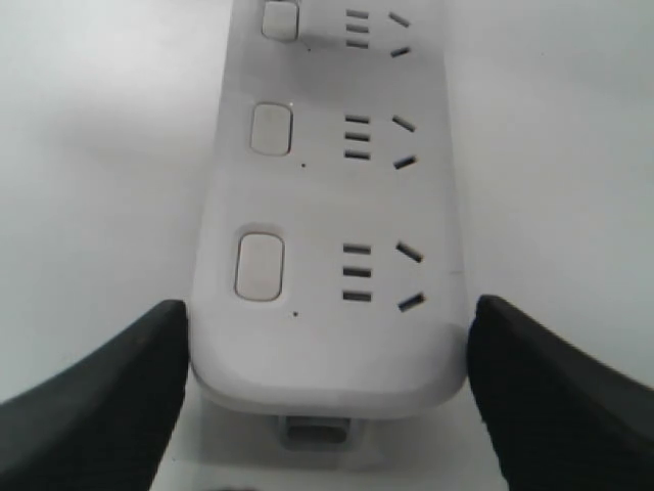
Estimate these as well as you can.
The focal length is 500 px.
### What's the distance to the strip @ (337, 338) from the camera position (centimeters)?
11.1 cm

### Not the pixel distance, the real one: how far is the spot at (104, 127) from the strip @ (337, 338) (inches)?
4.4 in

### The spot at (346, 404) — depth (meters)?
0.109 m

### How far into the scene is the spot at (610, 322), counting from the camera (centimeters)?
17.5 cm

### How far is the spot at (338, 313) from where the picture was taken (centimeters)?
11.3 cm

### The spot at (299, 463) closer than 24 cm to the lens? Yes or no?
yes

